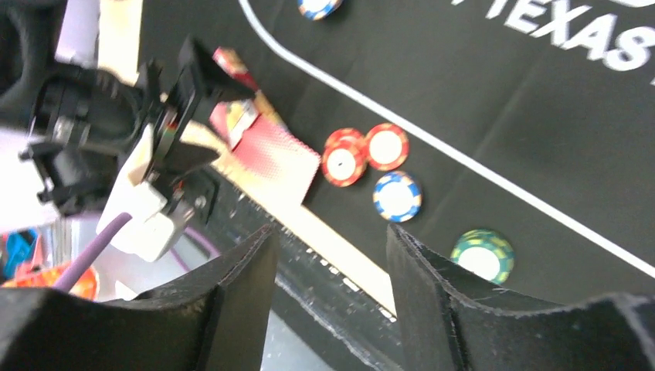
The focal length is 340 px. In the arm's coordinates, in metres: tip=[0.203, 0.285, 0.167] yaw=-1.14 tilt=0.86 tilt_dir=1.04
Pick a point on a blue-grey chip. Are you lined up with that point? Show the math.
Blue-grey chip: pixel (398, 195)
Where the gripper would land if lowered vertically: (436, 199)
Offset right in the picture ≈ -0.028 m
Offset up in the picture ≈ 0.002 m
Picture right, in the arm's axes = (cos(yaw), sin(yaw)) = (cos(-1.14), sin(-1.14)) = (0.418, -0.909)
Picture up, in the arm's axes = (-sin(yaw), cos(yaw)) = (0.909, 0.418)
Move = offset right × picture right + offset up × picture up = -0.028 × (0.418, -0.909) + 0.002 × (0.909, 0.418) = (-0.010, 0.026) m
Goal = tip + move = (0.203, 0.285) + (-0.010, 0.026) = (0.193, 0.311) m
Length of the move = √((-0.010)² + 0.026²) = 0.028 m
Lined up (within 0.02 m)? 0.028 ≥ 0.02, so no
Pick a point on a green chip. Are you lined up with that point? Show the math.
Green chip: pixel (482, 255)
Where the gripper would land if lowered vertically: (436, 199)
Offset right in the picture ≈ 0.040 m
Offset up in the picture ≈ -0.038 m
Picture right, in the arm's axes = (cos(yaw), sin(yaw)) = (cos(-1.14), sin(-1.14)) = (0.418, -0.909)
Picture up, in the arm's axes = (-sin(yaw), cos(yaw)) = (0.909, 0.418)
Move = offset right × picture right + offset up × picture up = 0.040 × (0.418, -0.909) + (-0.038) × (0.909, 0.418) = (-0.018, -0.052) m
Goal = tip + move = (0.203, 0.285) + (-0.018, -0.052) = (0.185, 0.233) m
Length of the move = √((-0.018)² + (-0.052)²) = 0.055 m
Lined up (within 0.02 m)? 0.055 ≥ 0.02, so no
